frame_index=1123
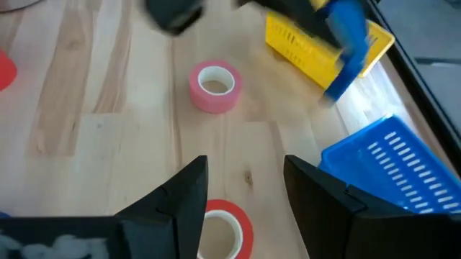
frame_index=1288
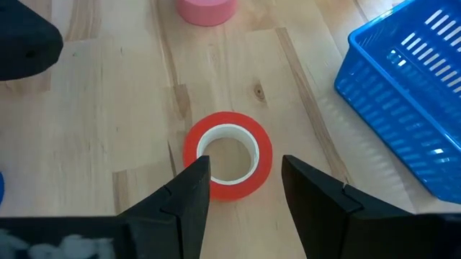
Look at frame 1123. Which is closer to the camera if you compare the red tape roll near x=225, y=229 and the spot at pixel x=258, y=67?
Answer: the red tape roll near x=225, y=229
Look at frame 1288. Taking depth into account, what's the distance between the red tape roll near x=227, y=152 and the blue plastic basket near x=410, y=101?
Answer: ~12.9 cm
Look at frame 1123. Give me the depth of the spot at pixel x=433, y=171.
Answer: ~23.3 cm
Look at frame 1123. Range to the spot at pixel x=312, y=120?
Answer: ~29.8 cm
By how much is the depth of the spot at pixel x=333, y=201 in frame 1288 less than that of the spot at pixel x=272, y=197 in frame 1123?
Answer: 17.2 cm
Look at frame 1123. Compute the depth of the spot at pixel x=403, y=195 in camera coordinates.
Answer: ~26.2 cm
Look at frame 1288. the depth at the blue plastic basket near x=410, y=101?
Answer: ~14.8 cm
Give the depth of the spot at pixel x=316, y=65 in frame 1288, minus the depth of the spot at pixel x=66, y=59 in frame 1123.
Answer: -5.5 cm
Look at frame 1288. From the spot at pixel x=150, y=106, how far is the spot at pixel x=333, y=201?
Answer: ~16.2 cm
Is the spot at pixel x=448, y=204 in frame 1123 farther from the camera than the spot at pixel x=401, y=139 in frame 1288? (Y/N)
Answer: Y
